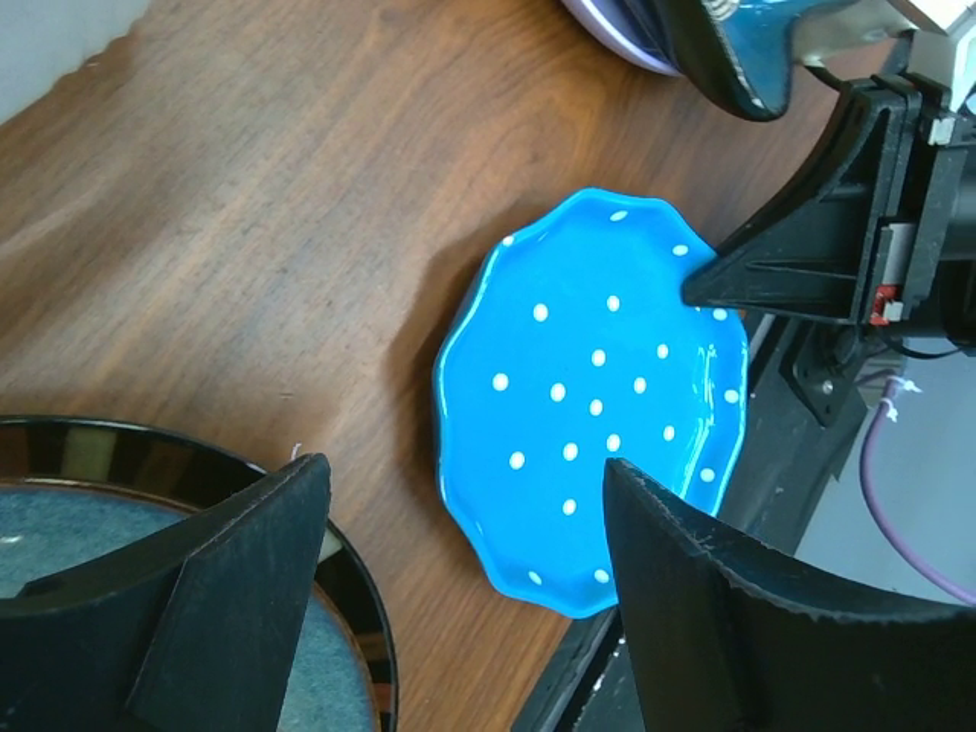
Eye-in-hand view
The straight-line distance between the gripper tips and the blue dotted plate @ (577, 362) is 145mm.
